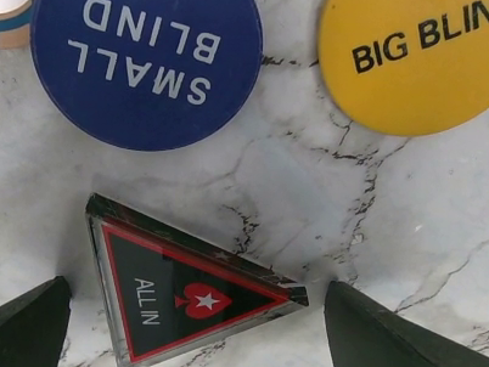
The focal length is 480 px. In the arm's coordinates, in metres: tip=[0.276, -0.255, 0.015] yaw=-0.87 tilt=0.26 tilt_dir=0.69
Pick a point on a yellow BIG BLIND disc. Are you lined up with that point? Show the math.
Yellow BIG BLIND disc: at (437, 21)
Spot straight below the gripper: (197, 292)
Offset right in the image: about 0.052 m
Offset up in the image: about 0.080 m
Image right, in the arm's axes = (cos(yaw), sin(yaw)) = (cos(-0.87), sin(-0.87)) = (0.645, -0.764)
Image up, in the arm's axes = (-sin(yaw), cos(yaw)) = (0.764, 0.645)
Move = offset right * image right + offset up * image up = 0.052 * (0.645, -0.764) + 0.080 * (0.764, 0.645) = (0.095, 0.012) m
New position = tip + move = (0.276, -0.255) + (0.095, 0.012) = (0.371, -0.243) m
Length of the move = sqrt(0.095^2 + 0.012^2) = 0.096 m
Lined up (within 0.02 m)? 0.096 >= 0.02, so no
